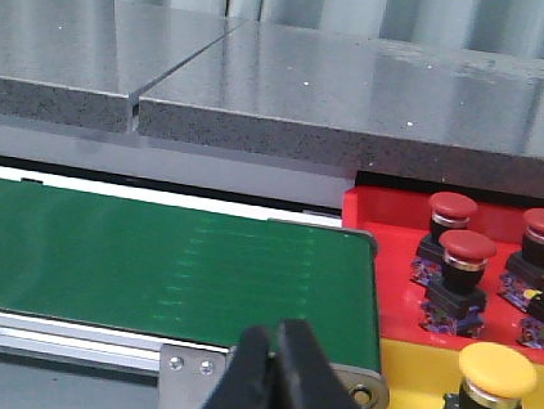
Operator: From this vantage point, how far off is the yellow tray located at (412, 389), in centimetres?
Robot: 40.2
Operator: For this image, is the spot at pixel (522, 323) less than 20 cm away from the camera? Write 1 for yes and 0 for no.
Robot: 0
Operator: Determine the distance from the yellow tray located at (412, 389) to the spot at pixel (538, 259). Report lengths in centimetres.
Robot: 16.1
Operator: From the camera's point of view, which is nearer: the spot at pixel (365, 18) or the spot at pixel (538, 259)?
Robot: spot at pixel (538, 259)
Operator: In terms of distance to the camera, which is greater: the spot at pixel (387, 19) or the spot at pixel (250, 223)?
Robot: spot at pixel (387, 19)
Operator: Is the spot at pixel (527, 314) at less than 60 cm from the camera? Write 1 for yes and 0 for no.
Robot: 1
